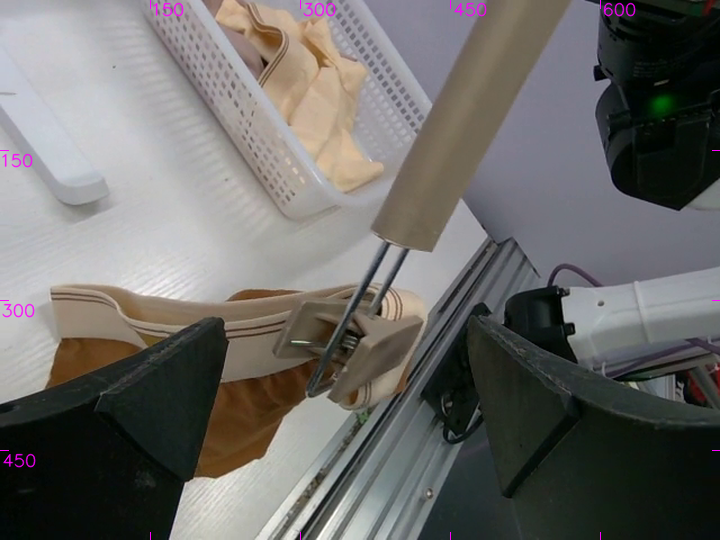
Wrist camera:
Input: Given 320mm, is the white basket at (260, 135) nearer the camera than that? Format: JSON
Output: {"value": false}
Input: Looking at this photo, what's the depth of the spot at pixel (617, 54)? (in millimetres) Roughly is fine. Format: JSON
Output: {"value_mm": 226}
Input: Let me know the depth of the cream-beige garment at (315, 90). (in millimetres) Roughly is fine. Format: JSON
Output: {"value_mm": 497}
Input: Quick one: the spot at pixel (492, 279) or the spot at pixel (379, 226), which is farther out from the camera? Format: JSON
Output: {"value": "spot at pixel (492, 279)"}
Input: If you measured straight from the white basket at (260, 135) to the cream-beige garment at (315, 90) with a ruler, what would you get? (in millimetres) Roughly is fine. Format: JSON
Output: {"value_mm": 128}
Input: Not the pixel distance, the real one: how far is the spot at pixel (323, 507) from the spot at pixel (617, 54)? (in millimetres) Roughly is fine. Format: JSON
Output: {"value_mm": 386}
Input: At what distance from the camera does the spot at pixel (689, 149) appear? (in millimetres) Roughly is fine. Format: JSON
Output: {"value_mm": 246}
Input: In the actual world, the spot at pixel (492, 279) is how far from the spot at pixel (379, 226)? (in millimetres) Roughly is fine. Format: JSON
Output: {"value_mm": 592}
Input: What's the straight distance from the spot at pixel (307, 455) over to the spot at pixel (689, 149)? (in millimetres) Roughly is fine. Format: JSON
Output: {"value_mm": 353}
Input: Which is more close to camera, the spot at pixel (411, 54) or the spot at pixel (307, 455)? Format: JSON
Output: {"value": "spot at pixel (307, 455)"}
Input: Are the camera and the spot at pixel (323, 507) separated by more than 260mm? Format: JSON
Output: {"value": true}
